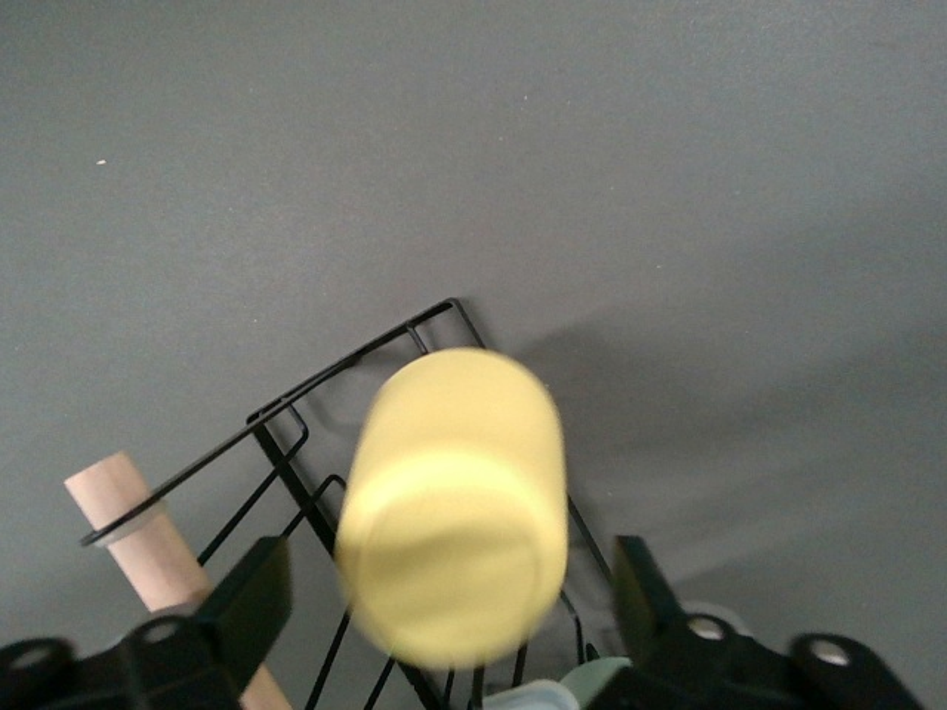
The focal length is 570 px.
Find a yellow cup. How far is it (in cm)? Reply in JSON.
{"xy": [452, 546], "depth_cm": 15.0}
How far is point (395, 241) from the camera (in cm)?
29.1
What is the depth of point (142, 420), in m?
0.324
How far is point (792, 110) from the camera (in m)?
0.262
